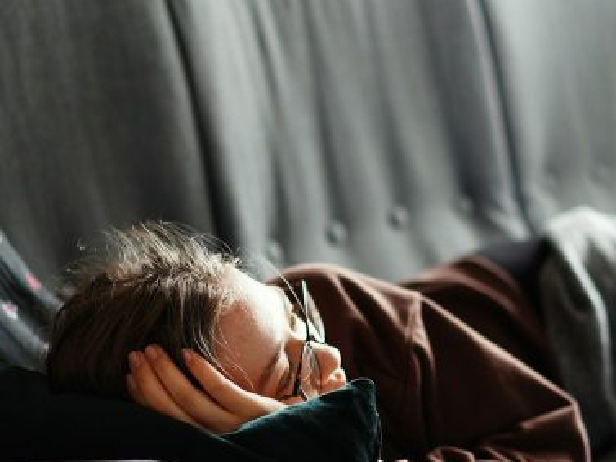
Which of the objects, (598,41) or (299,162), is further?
(598,41)

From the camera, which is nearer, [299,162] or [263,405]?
[263,405]

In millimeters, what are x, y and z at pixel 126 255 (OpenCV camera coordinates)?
(-164, 22, 1380)

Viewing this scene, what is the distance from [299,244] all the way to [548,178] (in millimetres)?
576

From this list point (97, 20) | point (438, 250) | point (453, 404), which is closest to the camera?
point (453, 404)

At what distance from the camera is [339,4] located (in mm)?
2187

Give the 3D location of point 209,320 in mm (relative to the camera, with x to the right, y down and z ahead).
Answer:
(-82, 76, 1279)

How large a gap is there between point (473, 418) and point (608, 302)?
335mm

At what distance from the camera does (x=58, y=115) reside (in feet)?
5.95

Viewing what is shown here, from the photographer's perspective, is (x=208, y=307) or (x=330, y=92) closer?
(x=208, y=307)

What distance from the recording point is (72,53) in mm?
1844

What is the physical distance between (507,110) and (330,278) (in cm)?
86

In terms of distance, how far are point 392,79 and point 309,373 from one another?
0.98 meters

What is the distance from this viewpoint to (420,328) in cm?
162

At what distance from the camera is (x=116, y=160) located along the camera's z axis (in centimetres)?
186

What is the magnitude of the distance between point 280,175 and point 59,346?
30.6 inches

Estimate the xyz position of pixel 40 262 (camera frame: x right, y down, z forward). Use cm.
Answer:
(-31, 4, 176)

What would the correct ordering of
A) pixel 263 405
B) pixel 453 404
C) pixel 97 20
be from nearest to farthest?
pixel 263 405, pixel 453 404, pixel 97 20

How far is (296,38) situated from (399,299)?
23.1 inches

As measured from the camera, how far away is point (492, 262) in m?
1.86

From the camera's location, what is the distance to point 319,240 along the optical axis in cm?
208

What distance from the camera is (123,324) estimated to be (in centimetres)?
128

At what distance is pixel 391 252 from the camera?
85.0 inches
